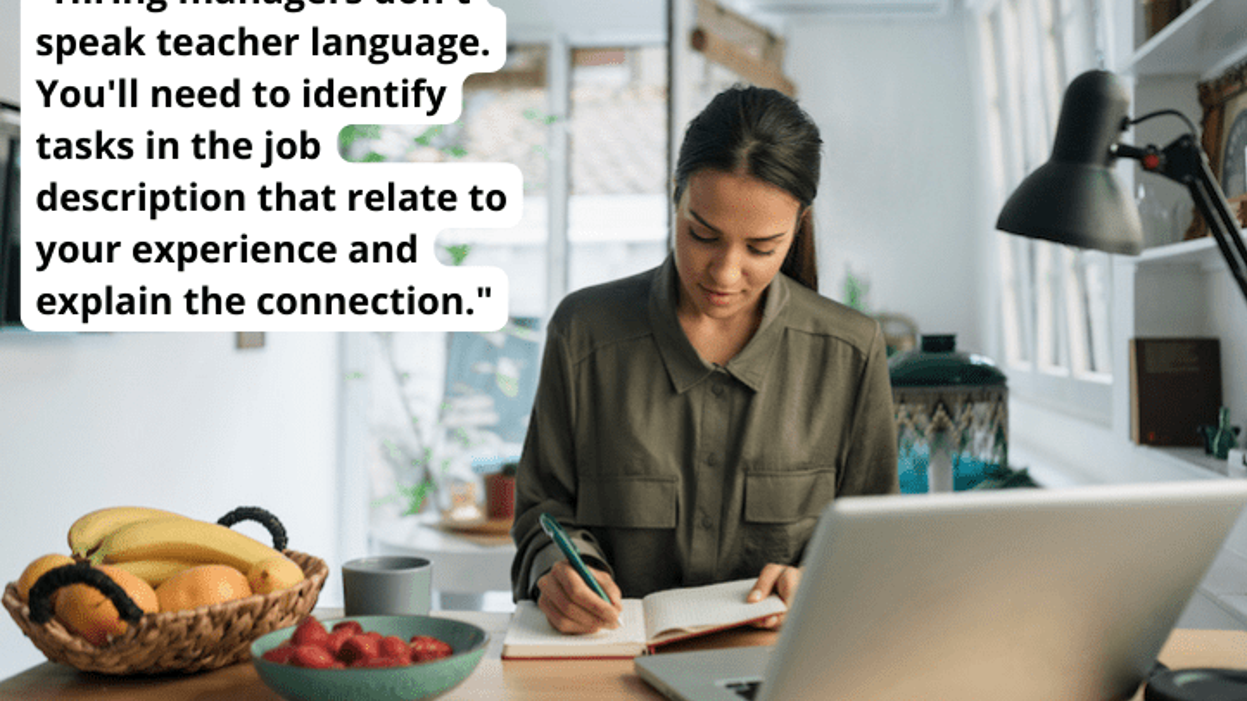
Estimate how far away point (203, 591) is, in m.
0.96
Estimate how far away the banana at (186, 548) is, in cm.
106.5
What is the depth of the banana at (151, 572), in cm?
104.6
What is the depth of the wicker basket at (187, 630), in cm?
93.8
